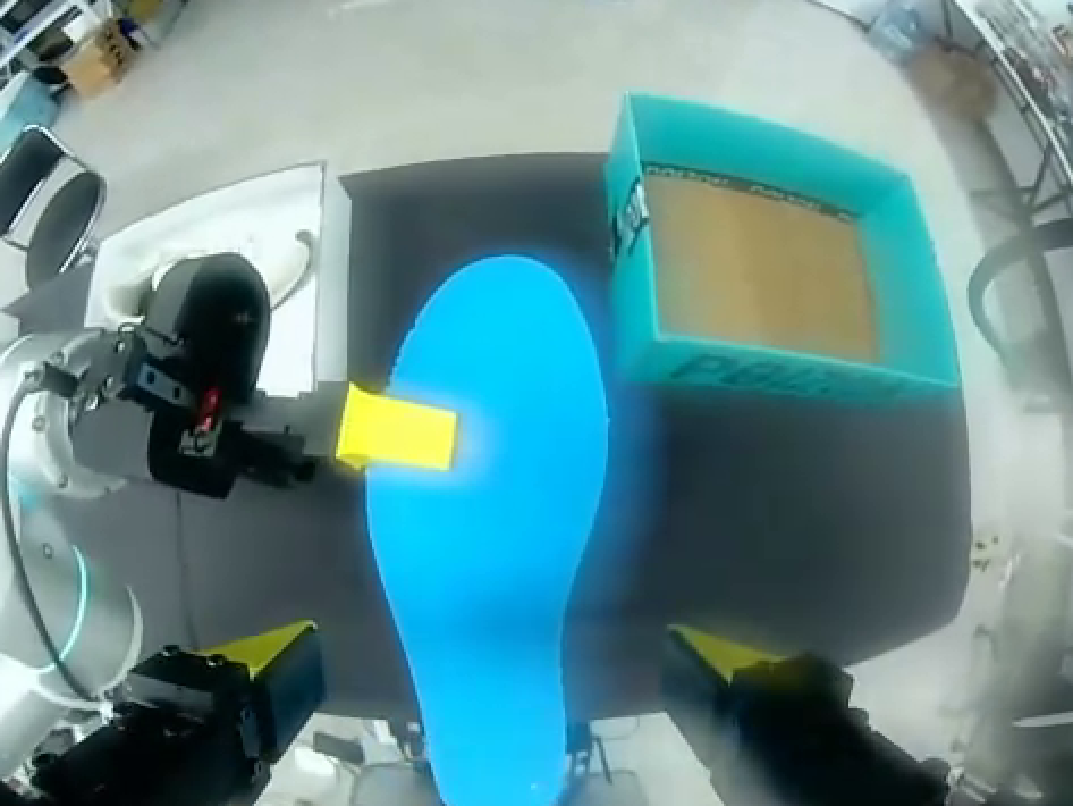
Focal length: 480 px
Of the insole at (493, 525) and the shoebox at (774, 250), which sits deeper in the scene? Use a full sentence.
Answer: Given the insole at (493, 525) and the shoebox at (774, 250), the farther one from the lens is the shoebox.
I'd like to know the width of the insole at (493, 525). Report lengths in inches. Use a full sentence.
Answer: Edge to edge, the insole at (493, 525) spans 3.1 inches.
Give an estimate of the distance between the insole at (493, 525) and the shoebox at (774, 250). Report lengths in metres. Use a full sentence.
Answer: The distance separating the insole at (493, 525) and the shoebox at (774, 250) is roughly 0.575 metres.
